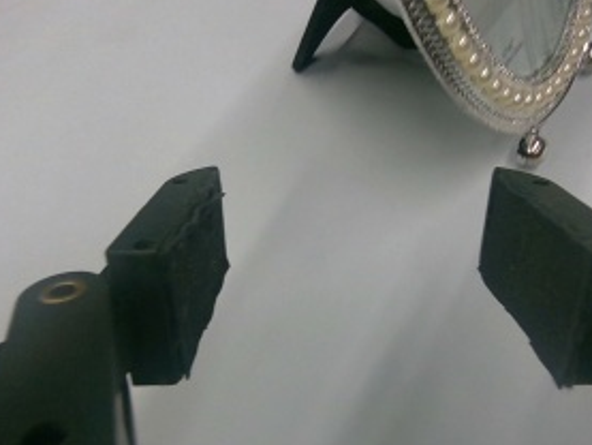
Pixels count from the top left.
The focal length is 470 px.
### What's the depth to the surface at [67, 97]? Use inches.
10.3 in

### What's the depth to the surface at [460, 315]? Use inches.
5.9 in

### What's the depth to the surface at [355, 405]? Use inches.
5.7 in

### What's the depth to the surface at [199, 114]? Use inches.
9.1 in

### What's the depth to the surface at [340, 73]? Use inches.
8.9 in

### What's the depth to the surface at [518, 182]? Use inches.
3.7 in

